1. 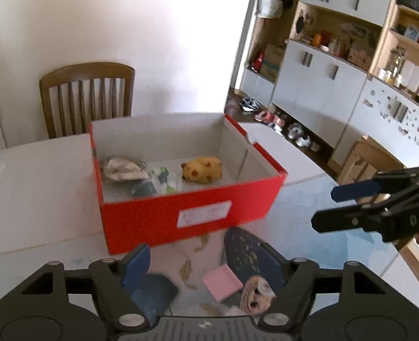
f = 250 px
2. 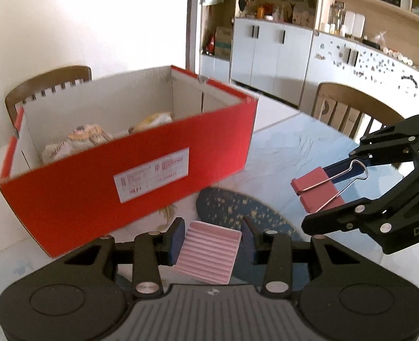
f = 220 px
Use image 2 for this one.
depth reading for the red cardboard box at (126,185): 19.6 cm.
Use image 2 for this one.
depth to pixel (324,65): 161.5 cm.
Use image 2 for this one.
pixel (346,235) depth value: 22.6 cm.
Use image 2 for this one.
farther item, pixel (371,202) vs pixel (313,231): Pixel (313,231).
